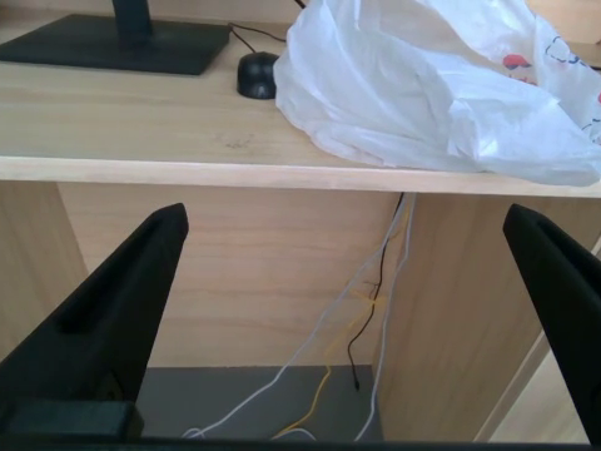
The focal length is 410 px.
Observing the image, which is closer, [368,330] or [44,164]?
[44,164]

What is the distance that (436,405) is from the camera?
712 millimetres

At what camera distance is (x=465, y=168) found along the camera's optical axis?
0.942 feet

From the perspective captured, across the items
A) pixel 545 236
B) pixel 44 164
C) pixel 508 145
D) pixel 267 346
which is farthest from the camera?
pixel 267 346

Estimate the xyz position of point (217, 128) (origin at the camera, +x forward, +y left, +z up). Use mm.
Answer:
(346, 69, 80)

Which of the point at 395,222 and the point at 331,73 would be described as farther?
the point at 395,222

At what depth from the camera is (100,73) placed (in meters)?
0.43

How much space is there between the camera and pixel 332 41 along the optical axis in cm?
30.7

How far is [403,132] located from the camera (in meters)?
0.28

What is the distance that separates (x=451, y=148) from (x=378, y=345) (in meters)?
0.87

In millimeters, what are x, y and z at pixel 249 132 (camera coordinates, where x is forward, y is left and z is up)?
(345, 42, 77)

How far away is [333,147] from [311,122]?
0.109 feet

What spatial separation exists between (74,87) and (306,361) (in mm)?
880

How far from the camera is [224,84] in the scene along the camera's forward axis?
0.43m

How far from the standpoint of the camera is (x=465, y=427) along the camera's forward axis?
613 mm

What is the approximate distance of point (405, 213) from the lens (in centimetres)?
78.8

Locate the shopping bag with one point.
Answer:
(443, 87)

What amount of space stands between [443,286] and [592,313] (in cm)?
61.6
